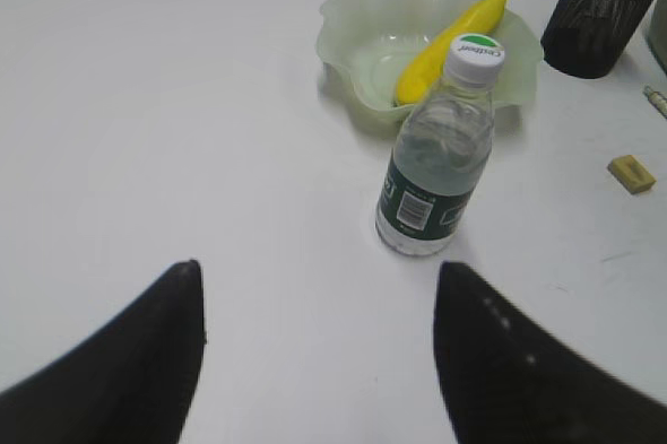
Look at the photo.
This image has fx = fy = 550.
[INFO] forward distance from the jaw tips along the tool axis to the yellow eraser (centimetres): 34.4
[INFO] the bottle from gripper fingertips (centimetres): 23.5
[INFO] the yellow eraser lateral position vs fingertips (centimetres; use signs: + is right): 26.8
